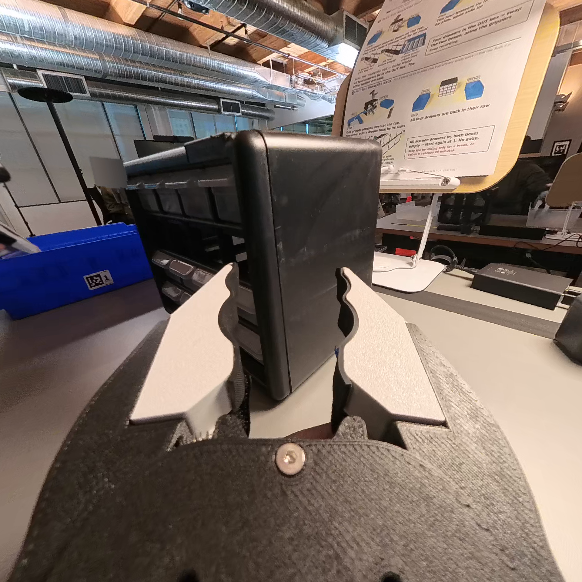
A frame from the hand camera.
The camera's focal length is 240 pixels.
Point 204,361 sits 8 centimetres from the camera.
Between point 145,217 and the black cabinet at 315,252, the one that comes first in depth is the black cabinet at 315,252.
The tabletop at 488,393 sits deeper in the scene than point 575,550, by 9 centimetres.
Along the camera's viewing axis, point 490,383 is 23 centimetres out.
